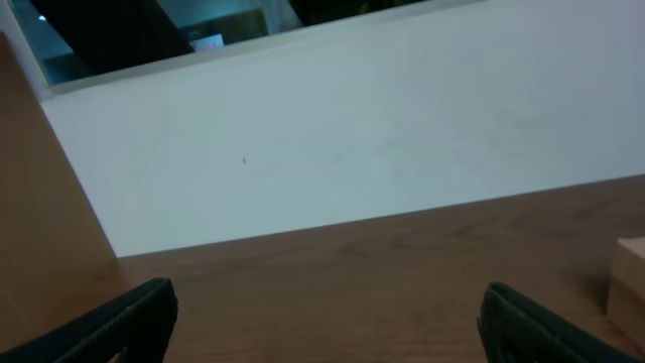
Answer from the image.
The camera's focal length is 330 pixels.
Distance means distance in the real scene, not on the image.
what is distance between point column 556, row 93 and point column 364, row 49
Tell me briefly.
approx 35.7 centimeters

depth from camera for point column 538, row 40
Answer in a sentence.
I'd say 55.3 centimeters.

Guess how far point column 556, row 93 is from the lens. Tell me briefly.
Close to 58.4 centimeters.

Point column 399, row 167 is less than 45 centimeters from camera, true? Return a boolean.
False

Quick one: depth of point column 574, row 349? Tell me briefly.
About 6.1 centimeters from the camera.

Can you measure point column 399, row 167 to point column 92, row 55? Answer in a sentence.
The distance is about 63.2 centimeters.

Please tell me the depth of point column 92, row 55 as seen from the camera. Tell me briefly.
Around 62.4 centimeters.

